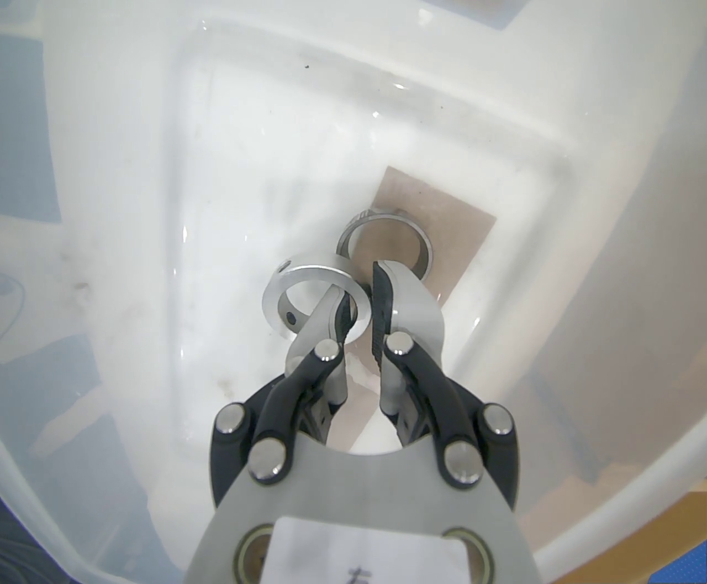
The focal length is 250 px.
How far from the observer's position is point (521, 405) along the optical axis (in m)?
0.173

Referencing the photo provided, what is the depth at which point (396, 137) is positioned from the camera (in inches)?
4.32

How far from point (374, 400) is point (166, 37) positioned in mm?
219

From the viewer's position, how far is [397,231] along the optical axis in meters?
0.129

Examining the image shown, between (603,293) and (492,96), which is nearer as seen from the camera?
(492,96)

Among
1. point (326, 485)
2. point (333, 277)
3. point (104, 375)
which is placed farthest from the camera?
point (104, 375)

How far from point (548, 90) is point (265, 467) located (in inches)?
6.17

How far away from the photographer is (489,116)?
0.348ft

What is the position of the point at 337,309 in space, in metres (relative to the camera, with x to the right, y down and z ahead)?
(-0.016, 0.016, 0.106)

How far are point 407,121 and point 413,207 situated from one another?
3.7cm

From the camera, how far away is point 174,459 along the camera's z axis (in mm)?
200

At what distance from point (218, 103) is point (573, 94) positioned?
0.148 metres

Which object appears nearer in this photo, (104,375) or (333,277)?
(333,277)

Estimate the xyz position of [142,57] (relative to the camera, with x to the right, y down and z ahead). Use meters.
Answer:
(-0.091, -0.085, 0.096)

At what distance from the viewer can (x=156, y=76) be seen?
100 millimetres

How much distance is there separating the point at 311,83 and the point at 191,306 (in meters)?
0.130

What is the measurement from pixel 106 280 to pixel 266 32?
0.467 ft

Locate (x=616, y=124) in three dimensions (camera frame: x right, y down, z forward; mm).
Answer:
(102, -63, 104)

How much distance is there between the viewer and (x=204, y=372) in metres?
0.158

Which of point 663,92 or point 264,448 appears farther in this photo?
point 663,92

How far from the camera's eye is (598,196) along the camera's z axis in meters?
0.118

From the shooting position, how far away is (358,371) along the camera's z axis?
167 mm

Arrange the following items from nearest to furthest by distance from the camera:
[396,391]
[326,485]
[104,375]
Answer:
[326,485] → [396,391] → [104,375]
